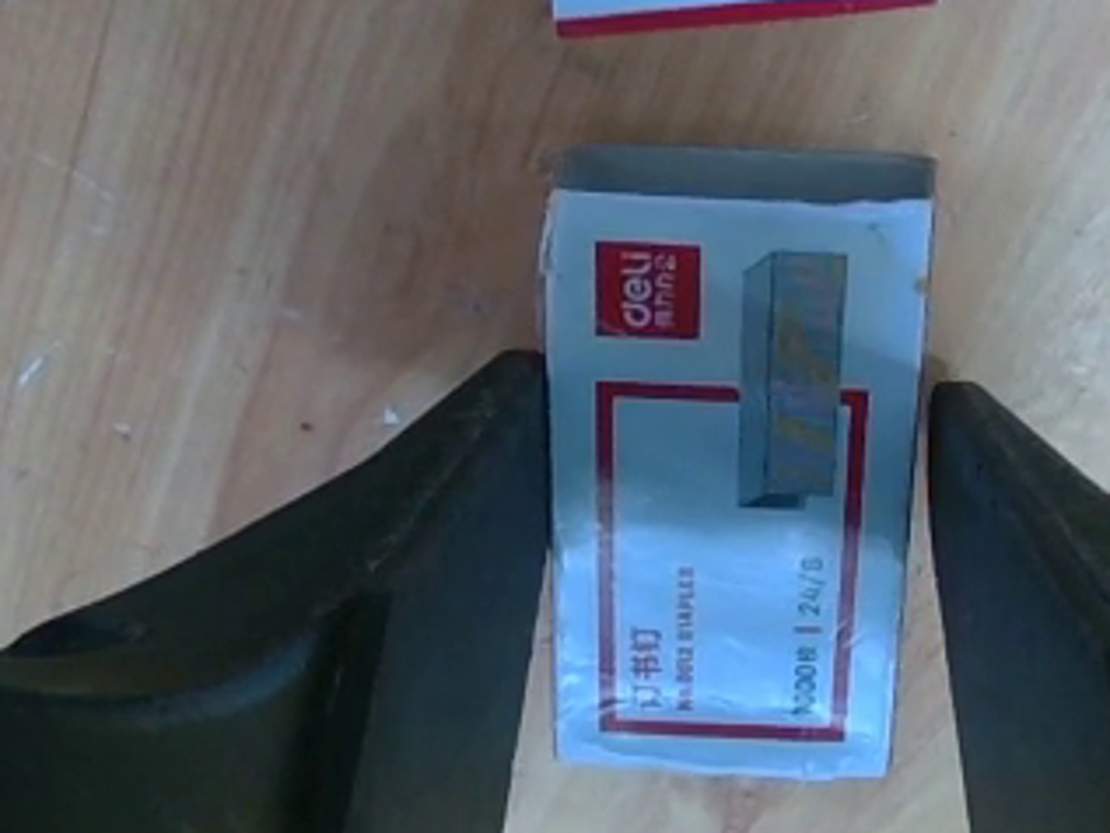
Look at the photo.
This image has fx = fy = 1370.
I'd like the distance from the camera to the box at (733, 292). 0.131 m.
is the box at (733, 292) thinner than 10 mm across No.
